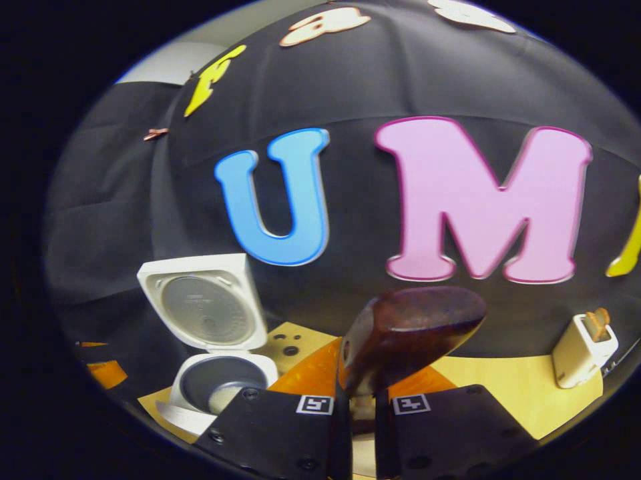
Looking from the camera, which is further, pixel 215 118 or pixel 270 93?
pixel 215 118

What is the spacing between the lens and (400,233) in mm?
328

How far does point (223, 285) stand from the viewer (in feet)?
1.072

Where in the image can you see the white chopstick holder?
(582, 351)

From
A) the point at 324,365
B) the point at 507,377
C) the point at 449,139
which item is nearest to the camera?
the point at 324,365

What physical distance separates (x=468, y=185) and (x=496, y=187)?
4.4 cm

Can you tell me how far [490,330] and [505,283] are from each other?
16.1cm

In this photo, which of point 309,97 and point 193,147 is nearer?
point 309,97

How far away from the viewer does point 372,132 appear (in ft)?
0.930

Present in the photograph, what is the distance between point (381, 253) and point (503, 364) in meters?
0.521

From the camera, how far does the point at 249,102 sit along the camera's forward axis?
1.155ft

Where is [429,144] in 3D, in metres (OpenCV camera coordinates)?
(0.146, -0.155, 0.244)

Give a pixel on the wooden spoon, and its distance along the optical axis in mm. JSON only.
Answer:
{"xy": [409, 333], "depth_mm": 45}

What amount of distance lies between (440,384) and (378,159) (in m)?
0.320

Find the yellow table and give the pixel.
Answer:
[499, 387]

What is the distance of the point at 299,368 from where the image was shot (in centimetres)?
9.6

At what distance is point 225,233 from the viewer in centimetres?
55.2

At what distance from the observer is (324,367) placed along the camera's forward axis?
0.095m

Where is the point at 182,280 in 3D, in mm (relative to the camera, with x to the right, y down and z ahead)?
(-253, 78, 323)

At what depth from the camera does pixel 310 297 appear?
53.7 cm
